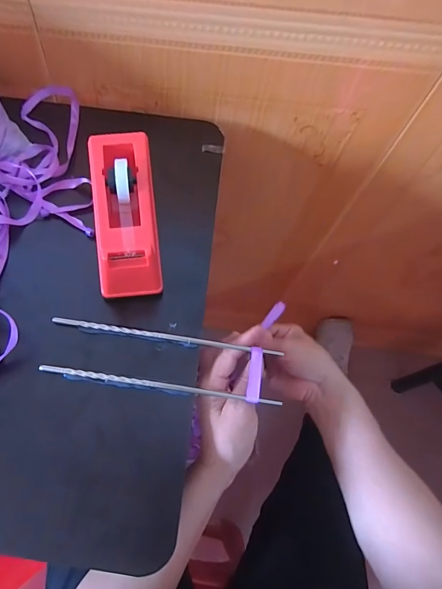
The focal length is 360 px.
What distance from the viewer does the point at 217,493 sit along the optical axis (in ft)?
1.07

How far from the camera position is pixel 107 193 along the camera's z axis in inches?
13.26

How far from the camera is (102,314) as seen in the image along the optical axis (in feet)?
1.15

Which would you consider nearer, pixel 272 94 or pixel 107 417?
pixel 107 417

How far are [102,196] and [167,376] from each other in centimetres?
17.8

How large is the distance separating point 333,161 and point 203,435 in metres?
0.44

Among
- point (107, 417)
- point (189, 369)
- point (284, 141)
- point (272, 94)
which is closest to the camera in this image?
point (107, 417)

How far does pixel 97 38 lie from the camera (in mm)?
434

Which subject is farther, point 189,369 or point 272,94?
point 272,94

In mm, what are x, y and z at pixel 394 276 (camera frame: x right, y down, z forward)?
(359, -24, 869)

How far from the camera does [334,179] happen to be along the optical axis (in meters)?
0.61

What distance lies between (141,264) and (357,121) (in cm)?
36.5

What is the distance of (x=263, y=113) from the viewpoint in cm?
51.3

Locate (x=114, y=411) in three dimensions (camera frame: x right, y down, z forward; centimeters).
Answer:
(-9.8, 10.6, 30.0)

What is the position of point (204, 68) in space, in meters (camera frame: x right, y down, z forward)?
(-0.029, -0.260, 0.466)

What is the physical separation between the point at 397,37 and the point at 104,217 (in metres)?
0.36

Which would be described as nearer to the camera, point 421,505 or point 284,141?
point 421,505

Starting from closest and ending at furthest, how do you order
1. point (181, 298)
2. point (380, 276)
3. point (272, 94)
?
point (181, 298) → point (272, 94) → point (380, 276)

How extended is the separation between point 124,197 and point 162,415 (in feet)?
0.66

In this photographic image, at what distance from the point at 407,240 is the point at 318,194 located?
207 millimetres

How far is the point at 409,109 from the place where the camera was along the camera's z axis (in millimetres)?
512

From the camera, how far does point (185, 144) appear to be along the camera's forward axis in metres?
0.48

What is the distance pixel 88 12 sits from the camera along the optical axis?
1.351ft
